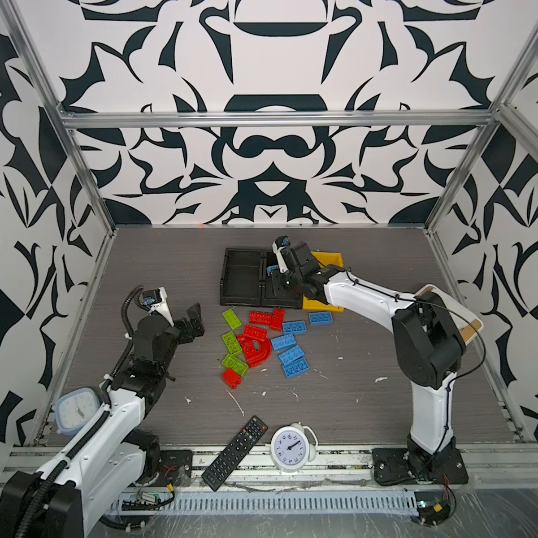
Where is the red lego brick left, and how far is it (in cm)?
(259, 318), 97.8 cm
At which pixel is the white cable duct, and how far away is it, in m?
(401, 499), 0.721 m
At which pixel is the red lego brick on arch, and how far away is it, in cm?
(251, 331), 93.4 cm
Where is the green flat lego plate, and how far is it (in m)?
(229, 315), 0.998 m
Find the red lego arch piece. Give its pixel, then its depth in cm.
(257, 347), 93.3 cm
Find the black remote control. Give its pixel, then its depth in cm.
(237, 451), 76.6 cm
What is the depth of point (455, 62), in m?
0.86
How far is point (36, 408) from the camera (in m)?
0.87
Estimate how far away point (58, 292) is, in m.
0.97
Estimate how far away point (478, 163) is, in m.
1.04
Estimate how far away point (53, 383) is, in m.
0.92
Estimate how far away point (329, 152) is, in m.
1.07
